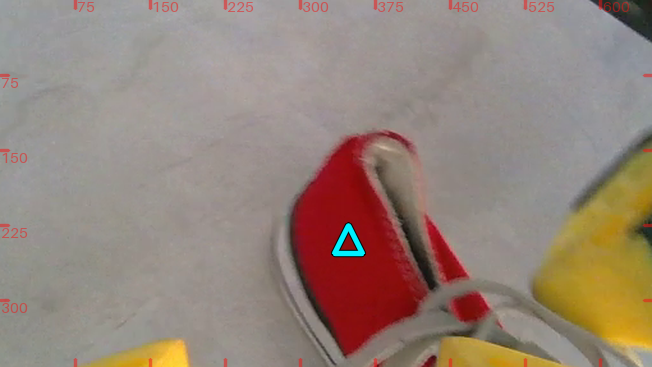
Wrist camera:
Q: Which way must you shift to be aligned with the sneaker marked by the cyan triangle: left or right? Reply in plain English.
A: Hmm, right.
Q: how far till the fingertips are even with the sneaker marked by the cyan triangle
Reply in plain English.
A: 0.076 metres from the fingertips.
